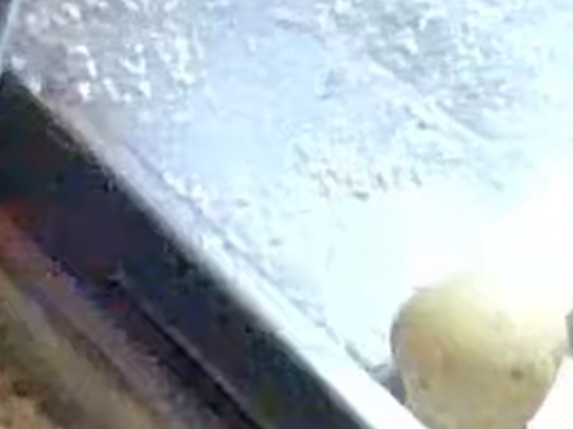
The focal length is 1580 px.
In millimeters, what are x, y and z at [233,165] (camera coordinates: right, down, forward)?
(-18, -16, 528)

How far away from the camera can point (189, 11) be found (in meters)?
0.591

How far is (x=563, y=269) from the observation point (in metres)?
0.507

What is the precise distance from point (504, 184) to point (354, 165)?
5.2cm

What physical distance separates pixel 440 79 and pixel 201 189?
0.386ft

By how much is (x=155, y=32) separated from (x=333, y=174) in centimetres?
9.5

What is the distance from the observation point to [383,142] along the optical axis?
550 mm

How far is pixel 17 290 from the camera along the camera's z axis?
46.9 centimetres

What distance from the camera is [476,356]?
1.453 feet

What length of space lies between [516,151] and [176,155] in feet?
0.396

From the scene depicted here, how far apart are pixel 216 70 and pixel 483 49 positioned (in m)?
0.103

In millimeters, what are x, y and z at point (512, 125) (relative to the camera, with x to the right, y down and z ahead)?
(80, -32, 566)

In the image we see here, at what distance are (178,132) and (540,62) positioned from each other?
147mm

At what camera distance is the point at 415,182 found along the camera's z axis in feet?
1.765

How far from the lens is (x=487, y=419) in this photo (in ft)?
1.454

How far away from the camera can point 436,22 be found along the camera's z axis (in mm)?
607

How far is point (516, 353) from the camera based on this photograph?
0.442 metres

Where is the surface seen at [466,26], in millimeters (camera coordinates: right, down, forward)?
(68, -72, 606)
